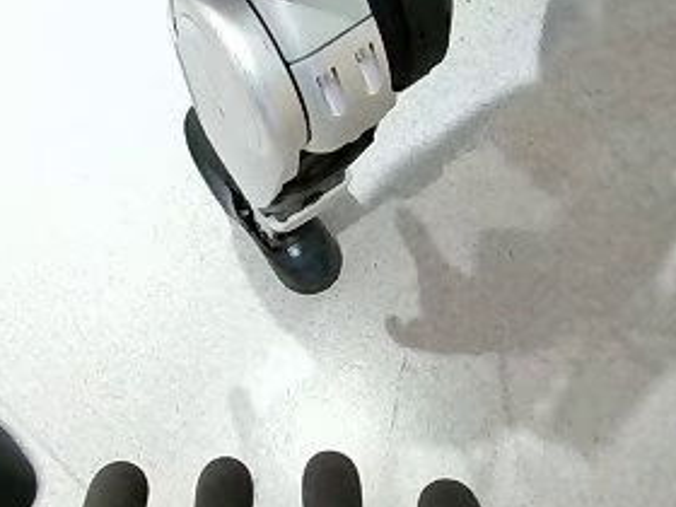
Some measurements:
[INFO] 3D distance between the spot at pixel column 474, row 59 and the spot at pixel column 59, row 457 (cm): 48
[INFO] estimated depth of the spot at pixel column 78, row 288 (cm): 63
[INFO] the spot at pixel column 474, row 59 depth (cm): 65
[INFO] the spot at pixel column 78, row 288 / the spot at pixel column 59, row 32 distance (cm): 22
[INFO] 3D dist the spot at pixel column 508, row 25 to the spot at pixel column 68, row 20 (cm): 36
